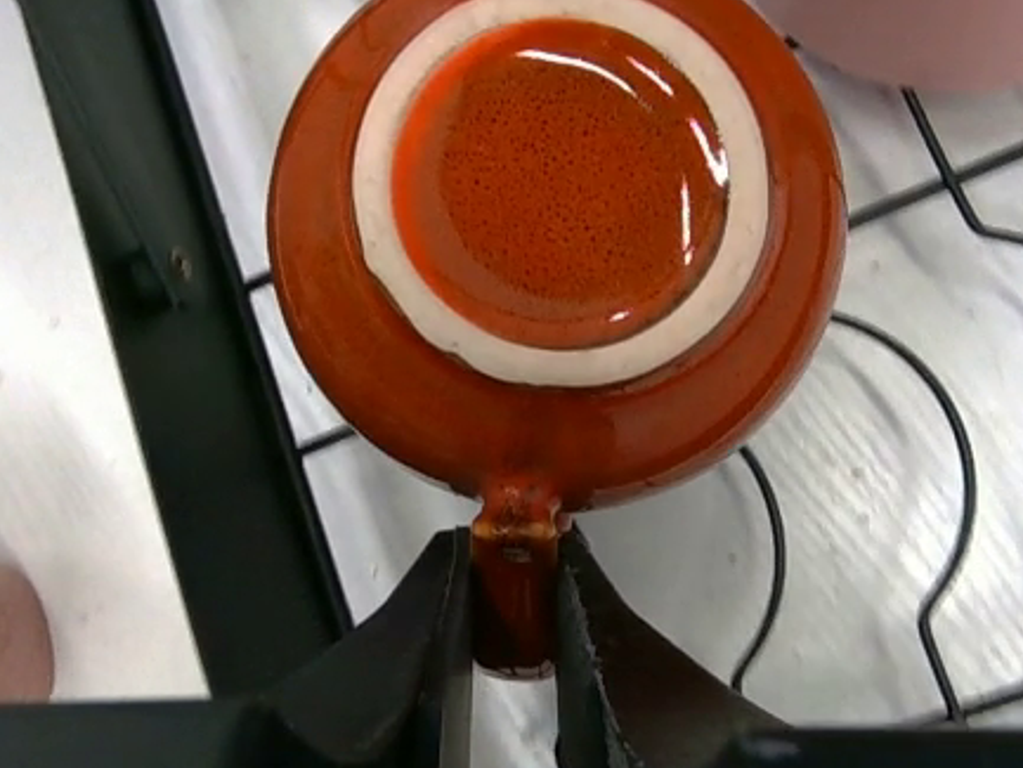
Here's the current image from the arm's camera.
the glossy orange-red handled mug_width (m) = 0.074
